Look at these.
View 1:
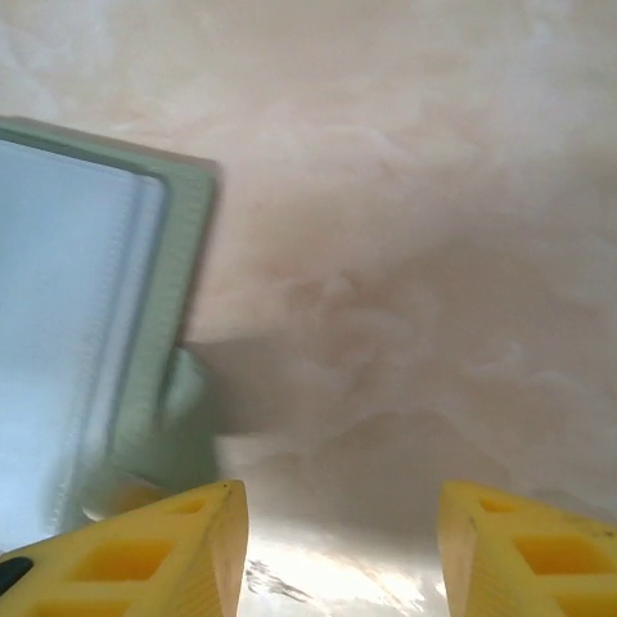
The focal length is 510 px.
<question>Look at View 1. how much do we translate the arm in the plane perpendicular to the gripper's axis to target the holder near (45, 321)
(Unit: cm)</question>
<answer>7.2 centimetres to the left and 1.7 centimetres up, then it's aligned.</answer>
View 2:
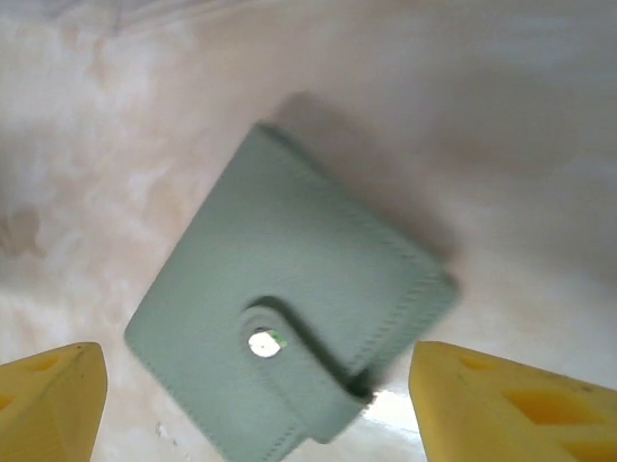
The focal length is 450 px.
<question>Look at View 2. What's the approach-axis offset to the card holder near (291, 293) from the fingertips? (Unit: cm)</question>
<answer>Something like 4.3 centimetres.</answer>
